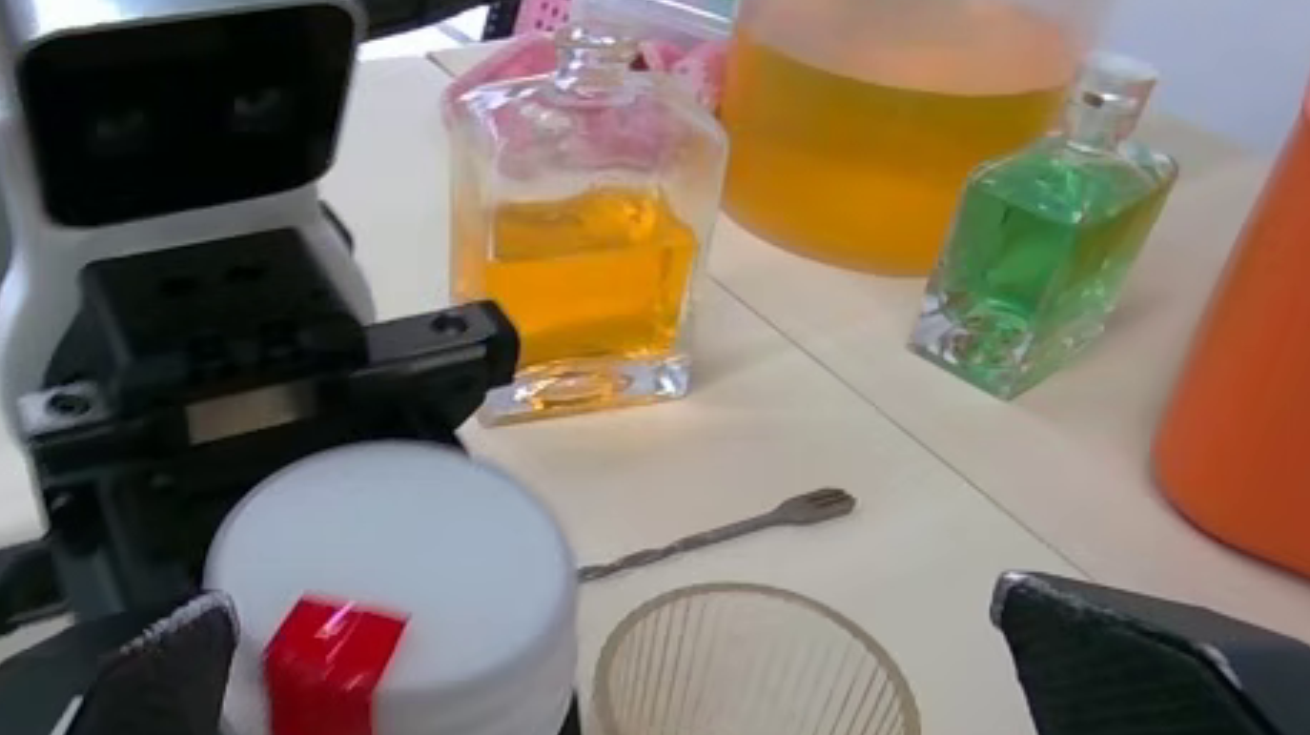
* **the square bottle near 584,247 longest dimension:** 0.139 metres.
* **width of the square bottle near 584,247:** 0.098 metres.
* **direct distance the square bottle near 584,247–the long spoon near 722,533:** 0.117 metres.
